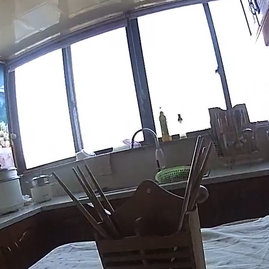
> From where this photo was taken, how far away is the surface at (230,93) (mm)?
~2099 mm
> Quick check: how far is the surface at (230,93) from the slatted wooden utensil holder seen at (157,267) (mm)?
~1968 mm
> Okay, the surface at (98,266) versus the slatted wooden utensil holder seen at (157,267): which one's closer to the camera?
The slatted wooden utensil holder seen at (157,267)
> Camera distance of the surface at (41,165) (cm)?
~250.8 cm
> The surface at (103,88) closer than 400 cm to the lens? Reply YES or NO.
YES
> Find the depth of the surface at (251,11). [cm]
~163.7 cm
